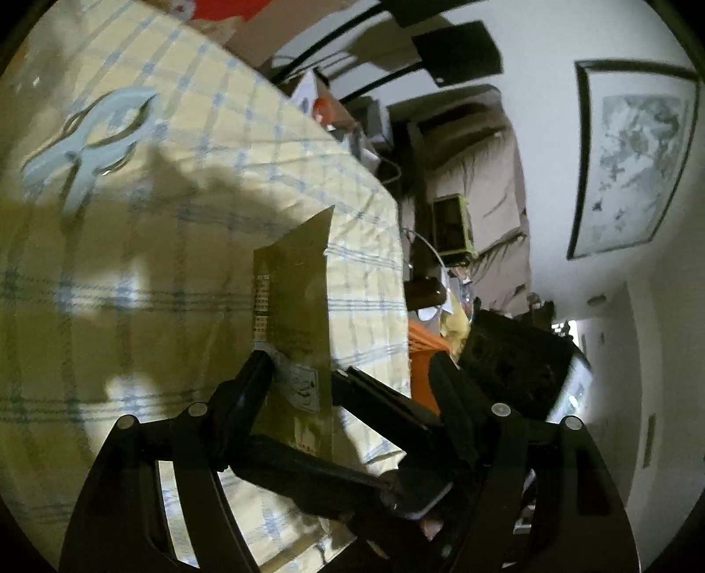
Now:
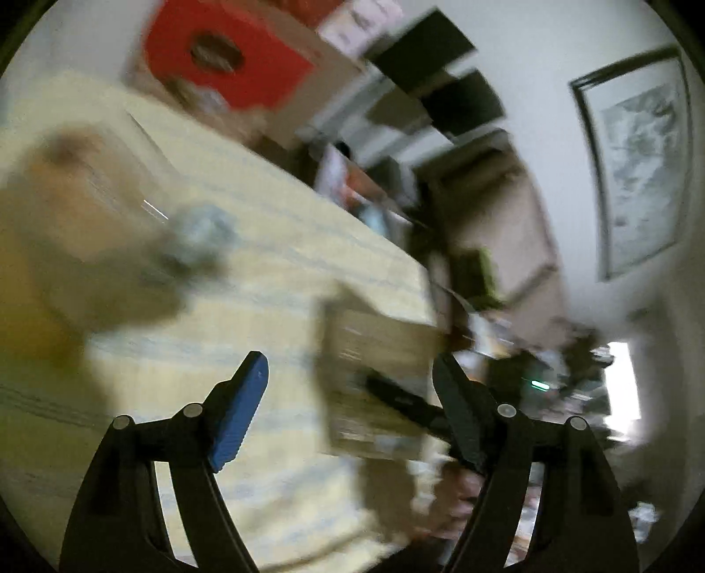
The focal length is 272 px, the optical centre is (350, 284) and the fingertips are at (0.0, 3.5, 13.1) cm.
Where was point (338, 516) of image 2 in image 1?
[282, 517]
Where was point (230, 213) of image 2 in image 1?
[172, 100]
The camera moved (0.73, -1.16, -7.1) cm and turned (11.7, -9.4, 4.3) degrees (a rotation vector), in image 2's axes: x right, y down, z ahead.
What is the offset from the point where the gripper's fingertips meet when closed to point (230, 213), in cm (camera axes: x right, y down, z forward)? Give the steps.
In image 1: (172, 100)
Lens distortion: too large to triangulate
Depth by eye ≈ 20.7 cm
Right of the camera ≈ -10.0 cm
Down from the camera ≈ -5.9 cm
From the fingertips = (right, down, depth) − fingertips = (-10.0, -5.9, 20.7) − (0.0, 3.5, 13.1) = (-10.0, -9.4, 7.6) cm
Would the fingertips close on that exact spot? no
